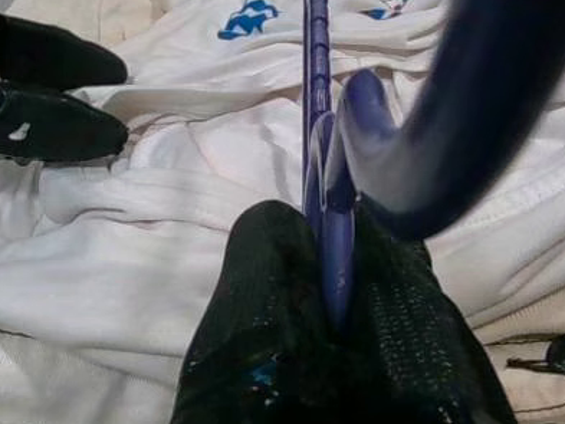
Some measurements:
Estimate how far the point at 375,247 lies from the point at 526,199 in the physical scene. Don't use digits. Answer: twelve centimetres
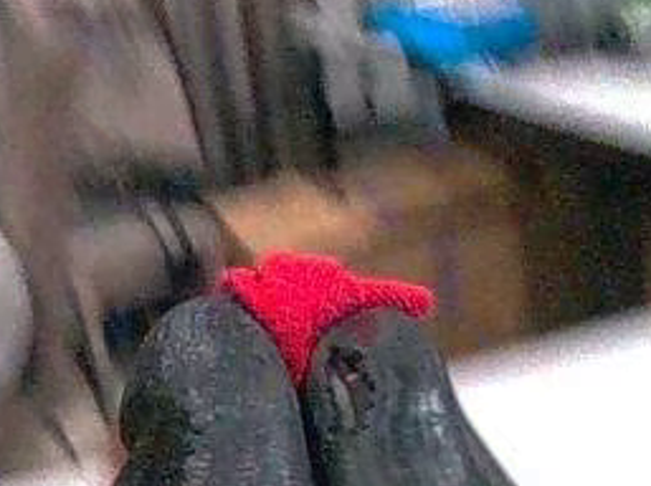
Estimate how far the point at 287,380 lies from the point at 333,327 in the physical scene. Don't use digits. Answer: one centimetre
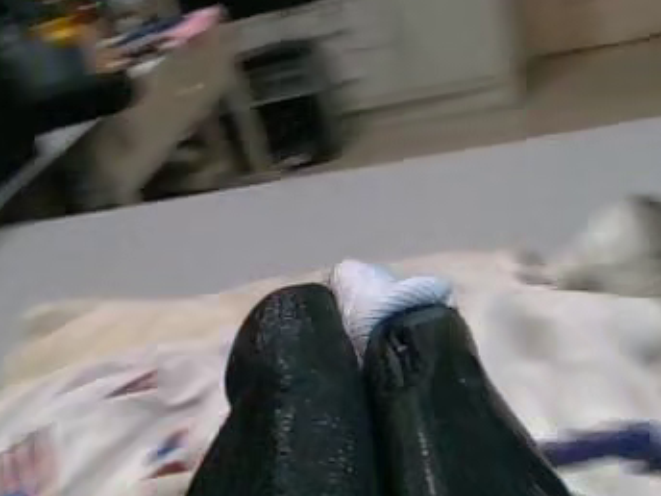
Estimate how far the point at 298,387 lies from the point at 548,339 in the physical scene. Don't use digits. Answer: twenty-six centimetres
